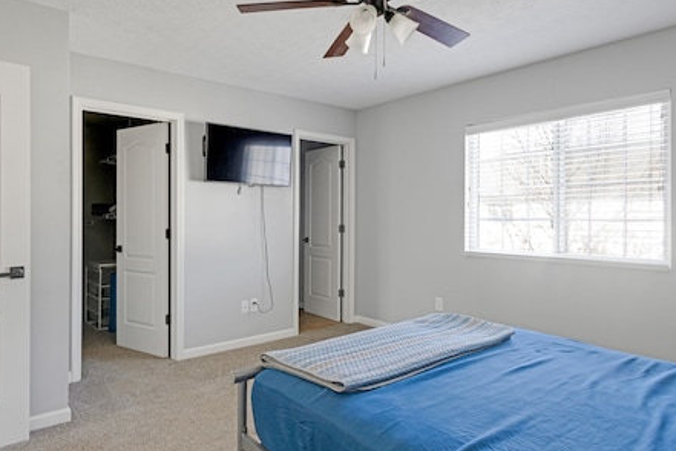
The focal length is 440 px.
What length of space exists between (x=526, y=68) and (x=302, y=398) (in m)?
3.33

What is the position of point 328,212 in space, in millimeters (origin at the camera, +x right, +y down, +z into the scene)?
(-123, -164, 5521)

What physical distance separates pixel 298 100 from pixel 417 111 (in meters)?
1.27

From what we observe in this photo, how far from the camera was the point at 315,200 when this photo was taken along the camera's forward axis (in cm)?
574

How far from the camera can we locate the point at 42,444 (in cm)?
247

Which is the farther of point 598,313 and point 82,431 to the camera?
point 598,313

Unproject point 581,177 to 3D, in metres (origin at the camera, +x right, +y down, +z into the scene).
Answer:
(1.90, -0.38, 3.53)

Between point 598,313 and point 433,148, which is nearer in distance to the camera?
point 598,313

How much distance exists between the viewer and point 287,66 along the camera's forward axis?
12.2 feet

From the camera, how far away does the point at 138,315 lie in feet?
13.7

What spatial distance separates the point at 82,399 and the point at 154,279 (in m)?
1.22

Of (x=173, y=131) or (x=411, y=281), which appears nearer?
(x=173, y=131)

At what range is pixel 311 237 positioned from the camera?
583 centimetres

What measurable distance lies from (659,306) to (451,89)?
247 centimetres

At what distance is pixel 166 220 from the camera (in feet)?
13.1

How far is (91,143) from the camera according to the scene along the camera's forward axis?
19.4 ft

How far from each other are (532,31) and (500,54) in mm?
436

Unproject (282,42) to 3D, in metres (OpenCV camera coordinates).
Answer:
(-0.40, -1.32, 3.18)

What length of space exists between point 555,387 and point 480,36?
7.80 ft

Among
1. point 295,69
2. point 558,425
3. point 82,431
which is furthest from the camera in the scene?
point 295,69

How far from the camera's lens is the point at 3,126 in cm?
240

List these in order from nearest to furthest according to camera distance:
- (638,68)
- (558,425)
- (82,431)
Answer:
(558,425)
(82,431)
(638,68)

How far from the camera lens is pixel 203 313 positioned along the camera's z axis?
4.12 metres
